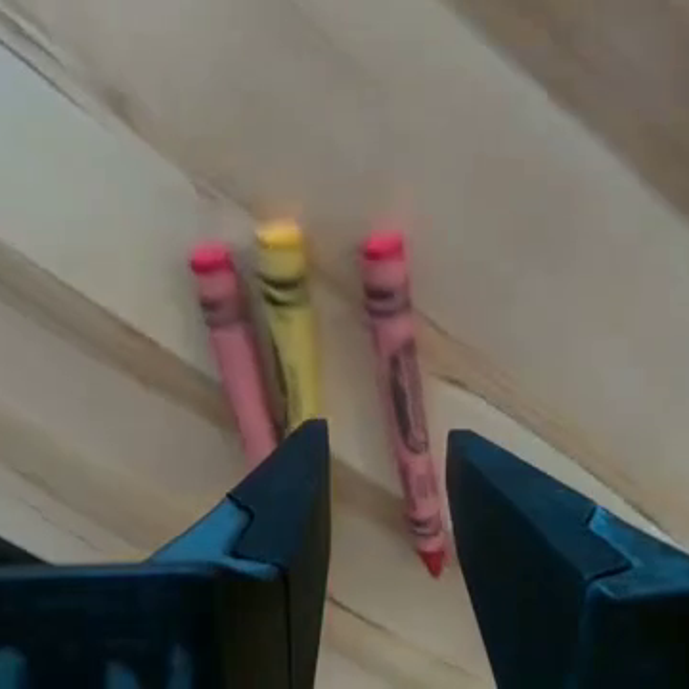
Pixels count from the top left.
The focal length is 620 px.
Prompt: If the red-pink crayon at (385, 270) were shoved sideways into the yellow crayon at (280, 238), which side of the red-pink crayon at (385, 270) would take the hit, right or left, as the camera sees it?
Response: left

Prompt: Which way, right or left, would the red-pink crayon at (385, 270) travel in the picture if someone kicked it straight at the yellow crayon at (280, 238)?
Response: left

